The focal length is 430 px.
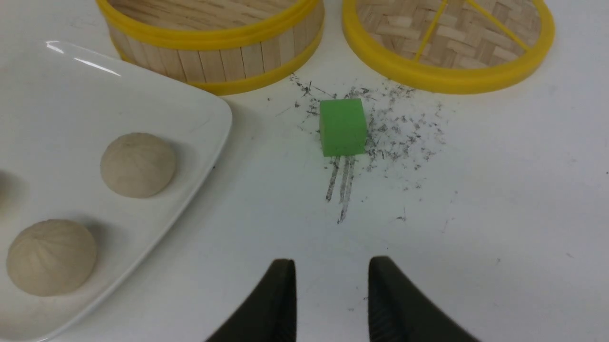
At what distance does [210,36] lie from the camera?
35.7 centimetres

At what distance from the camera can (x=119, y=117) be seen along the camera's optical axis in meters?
0.384

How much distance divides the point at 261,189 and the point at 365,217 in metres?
0.086

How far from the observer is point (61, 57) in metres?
0.420

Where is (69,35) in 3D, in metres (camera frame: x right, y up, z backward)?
(-0.261, 0.153, -0.463)

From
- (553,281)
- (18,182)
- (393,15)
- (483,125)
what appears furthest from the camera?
(393,15)

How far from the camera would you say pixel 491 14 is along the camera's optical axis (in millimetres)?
429

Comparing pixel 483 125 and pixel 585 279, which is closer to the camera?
pixel 585 279

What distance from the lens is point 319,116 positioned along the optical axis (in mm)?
394

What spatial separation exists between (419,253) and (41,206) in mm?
287

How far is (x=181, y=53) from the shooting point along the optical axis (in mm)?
371

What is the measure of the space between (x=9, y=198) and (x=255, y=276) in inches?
8.04

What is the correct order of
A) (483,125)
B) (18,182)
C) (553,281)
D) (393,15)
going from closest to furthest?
(553,281), (18,182), (483,125), (393,15)

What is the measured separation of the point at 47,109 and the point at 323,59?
0.261m

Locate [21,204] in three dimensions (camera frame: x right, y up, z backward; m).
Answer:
(-0.224, -0.020, -0.331)

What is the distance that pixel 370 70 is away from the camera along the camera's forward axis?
43.0 cm

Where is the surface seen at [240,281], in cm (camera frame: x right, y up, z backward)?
(-5.1, -7.2, -30.1)

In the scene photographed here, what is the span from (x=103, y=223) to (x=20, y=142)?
0.403 ft

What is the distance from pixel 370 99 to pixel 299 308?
20.9cm

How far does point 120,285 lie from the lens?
278 millimetres

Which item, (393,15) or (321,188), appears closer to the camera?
(321,188)

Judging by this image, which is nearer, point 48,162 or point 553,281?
point 553,281

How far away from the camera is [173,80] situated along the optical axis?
385 mm
